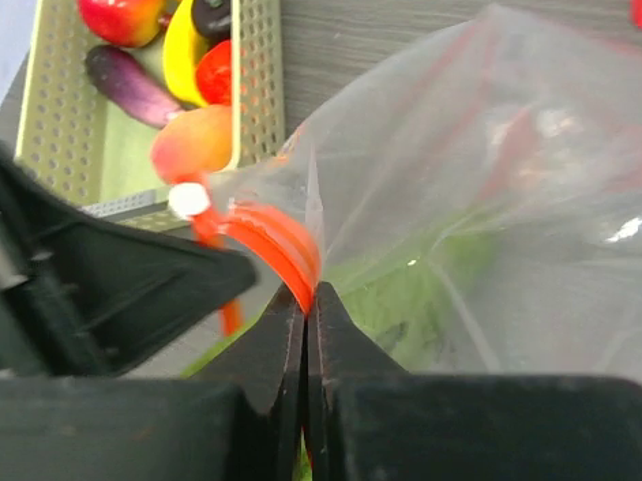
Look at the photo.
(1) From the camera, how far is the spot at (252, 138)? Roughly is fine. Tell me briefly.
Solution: I'd estimate 0.35 meters.
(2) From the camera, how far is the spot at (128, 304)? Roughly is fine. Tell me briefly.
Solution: I'd estimate 0.22 meters.
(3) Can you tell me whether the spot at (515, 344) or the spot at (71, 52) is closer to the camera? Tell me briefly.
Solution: The spot at (515, 344), by the look of it.
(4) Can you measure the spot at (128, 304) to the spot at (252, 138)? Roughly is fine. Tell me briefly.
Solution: About 0.17 meters, straight-line.
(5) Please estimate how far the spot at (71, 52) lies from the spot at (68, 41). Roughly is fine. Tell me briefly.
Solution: Looks like 0.01 meters.
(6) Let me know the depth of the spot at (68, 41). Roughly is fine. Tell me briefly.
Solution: The spot at (68, 41) sits about 0.48 meters away.
